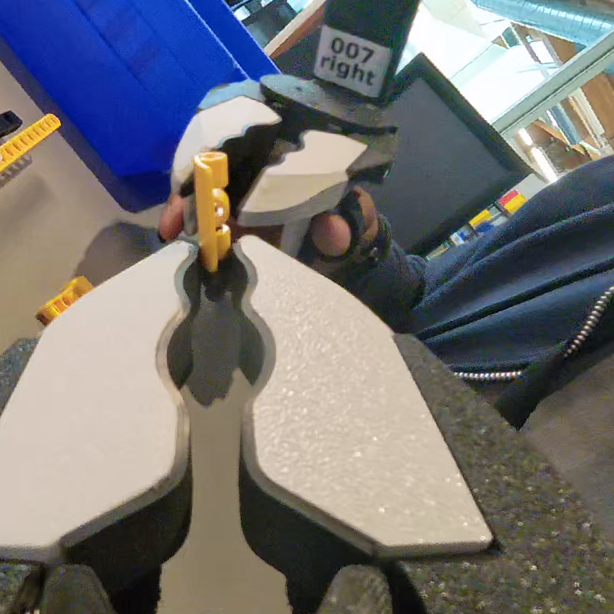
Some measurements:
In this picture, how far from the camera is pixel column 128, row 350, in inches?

about 3.5 in

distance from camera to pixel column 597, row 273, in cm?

about 36.5 cm

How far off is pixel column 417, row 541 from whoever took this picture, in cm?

about 6.8 cm

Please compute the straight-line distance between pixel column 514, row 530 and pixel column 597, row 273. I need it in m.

about 0.332 m

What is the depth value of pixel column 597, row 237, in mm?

about 387 mm

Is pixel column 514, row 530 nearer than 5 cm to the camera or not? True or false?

false

